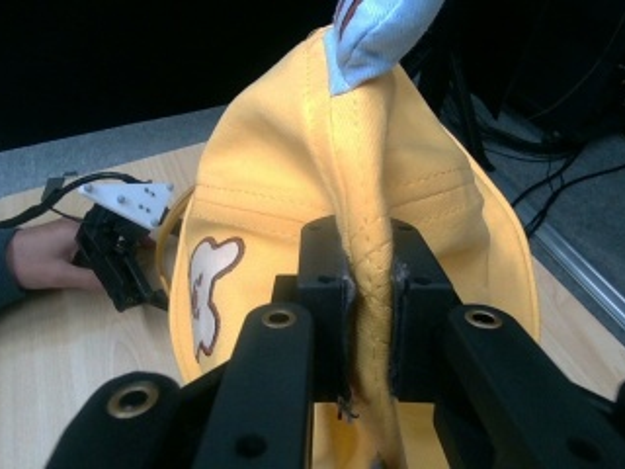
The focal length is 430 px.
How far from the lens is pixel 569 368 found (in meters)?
0.423

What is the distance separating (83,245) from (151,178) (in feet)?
0.681

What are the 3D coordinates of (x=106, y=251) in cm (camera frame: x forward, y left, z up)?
(40.3, 19.6, -1.6)

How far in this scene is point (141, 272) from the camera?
0.419 m

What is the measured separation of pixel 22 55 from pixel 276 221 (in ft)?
4.815

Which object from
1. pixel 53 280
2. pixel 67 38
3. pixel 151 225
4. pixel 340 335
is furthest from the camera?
pixel 67 38

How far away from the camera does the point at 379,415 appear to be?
88 mm

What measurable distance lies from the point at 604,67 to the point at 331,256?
4.797 feet

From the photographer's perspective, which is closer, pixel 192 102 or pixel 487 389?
pixel 487 389

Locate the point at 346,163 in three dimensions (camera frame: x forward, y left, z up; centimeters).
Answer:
(8.9, -0.7, 1.5)

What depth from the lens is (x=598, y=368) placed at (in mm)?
424

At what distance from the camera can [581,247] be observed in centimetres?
127.2

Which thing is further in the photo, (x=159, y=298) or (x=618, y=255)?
(x=618, y=255)

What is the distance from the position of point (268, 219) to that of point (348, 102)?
52mm

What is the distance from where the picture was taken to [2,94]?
1.287 metres

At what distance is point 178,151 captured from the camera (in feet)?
2.078

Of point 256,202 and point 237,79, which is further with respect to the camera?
point 237,79

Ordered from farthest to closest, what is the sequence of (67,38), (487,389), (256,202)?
1. (67,38)
2. (256,202)
3. (487,389)

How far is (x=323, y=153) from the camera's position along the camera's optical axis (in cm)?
9.1

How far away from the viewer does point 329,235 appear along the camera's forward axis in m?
0.098

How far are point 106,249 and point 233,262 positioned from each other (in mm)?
316

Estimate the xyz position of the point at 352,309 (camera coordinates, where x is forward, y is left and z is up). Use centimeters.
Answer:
(8.7, -0.8, -1.5)

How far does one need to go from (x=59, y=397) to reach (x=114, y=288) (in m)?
0.114
